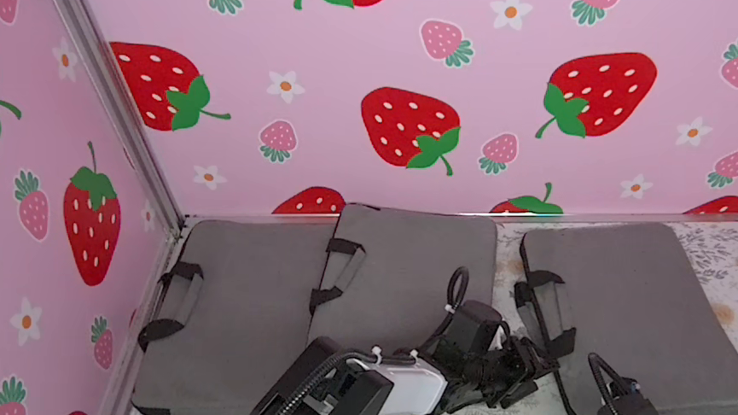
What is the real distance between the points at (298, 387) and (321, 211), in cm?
70.9
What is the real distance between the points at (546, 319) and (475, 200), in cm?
32.0
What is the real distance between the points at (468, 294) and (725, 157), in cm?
65.5
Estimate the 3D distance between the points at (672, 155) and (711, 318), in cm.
31.8
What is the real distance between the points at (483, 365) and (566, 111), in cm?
49.4
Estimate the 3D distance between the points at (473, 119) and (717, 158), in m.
0.474
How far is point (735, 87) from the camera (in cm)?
105.6
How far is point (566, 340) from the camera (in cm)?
100.7
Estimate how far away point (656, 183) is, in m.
1.222
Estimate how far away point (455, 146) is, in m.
1.149
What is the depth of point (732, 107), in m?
1.084
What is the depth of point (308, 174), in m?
1.197
